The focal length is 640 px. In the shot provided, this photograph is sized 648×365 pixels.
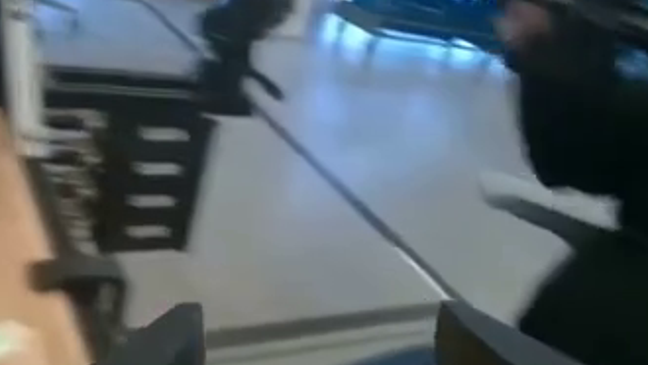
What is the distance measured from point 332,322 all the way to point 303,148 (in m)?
1.354

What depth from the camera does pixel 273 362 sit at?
1625 mm

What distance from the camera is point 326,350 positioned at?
68.22 inches

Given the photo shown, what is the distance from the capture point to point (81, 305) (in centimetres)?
37.8

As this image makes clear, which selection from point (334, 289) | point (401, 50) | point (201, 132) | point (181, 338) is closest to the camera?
point (181, 338)

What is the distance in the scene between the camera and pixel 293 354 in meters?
1.680

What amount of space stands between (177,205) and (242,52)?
19.3 cm

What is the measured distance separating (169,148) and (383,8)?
174.77 inches

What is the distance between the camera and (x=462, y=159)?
3.555 m

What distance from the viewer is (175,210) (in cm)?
74.7

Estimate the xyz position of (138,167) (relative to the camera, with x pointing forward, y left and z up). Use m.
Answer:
(0.699, 0.208, 0.016)

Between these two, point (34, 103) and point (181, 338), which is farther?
point (34, 103)

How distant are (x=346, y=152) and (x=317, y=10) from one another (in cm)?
196.8

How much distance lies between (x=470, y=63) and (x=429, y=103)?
1348mm

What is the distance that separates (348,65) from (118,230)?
4.137 m

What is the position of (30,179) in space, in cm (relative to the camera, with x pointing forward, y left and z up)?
(49.3, 23.6, 0.3)

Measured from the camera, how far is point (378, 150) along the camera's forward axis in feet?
10.910

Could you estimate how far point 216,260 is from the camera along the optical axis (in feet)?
6.507

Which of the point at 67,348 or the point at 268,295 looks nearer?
the point at 67,348

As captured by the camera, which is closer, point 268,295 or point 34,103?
point 34,103

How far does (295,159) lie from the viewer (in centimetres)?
291.6

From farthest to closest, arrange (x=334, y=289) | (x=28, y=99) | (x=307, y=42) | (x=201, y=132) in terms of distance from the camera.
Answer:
(x=307, y=42) > (x=334, y=289) > (x=201, y=132) > (x=28, y=99)

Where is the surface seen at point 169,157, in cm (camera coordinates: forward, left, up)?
(71.2, 17.6, 2.7)
